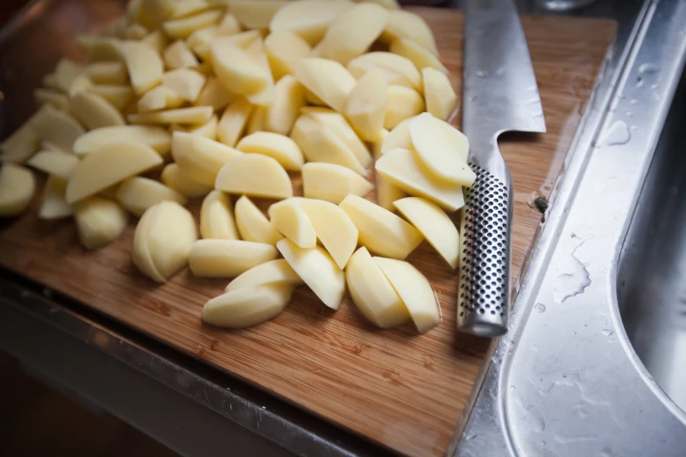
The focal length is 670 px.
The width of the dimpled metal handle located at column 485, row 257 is 26 mm.
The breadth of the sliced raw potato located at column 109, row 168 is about 26 mm.
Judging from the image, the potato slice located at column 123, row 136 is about 68 mm long.
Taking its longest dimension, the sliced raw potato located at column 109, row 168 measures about 63 mm.
